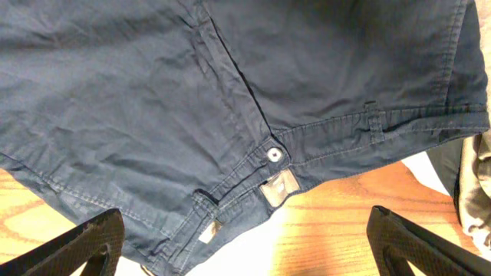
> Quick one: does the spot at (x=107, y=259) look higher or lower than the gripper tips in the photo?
Lower
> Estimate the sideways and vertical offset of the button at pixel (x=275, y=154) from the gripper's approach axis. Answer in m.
0.035 meters to the right, 0.066 meters down
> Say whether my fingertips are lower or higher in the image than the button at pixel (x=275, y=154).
Lower
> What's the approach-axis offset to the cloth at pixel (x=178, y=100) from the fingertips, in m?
0.191 meters
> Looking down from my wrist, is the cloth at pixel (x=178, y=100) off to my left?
Yes
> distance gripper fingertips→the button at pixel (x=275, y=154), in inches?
7.7 inches
